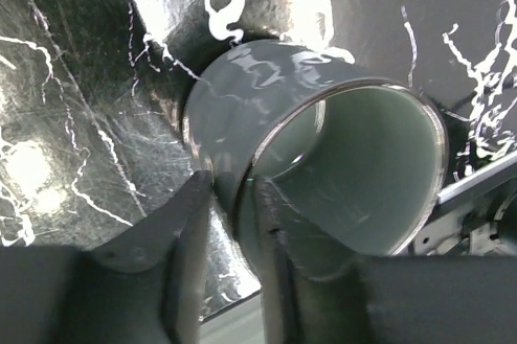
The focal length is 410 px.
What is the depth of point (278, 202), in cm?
10.8
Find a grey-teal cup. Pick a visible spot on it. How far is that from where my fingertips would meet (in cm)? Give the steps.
Where the fingertips would meet: pixel (231, 182), depth ≈ 14.9 cm
Grey-teal cup: pixel (347, 141), depth ≈ 20.1 cm
Ahead = object depth - fingertip depth = 20.1 - 14.9 = 5.2 cm
Right of the fingertips ≈ 5.7 cm
Down from the fingertips ≈ -1.3 cm
Total distance = √(ahead² + right² + down²) = √(5.2² + 5.7² + (-1.3)²) = 7.8 cm
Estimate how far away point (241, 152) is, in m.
0.136
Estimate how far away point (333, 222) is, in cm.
19.1
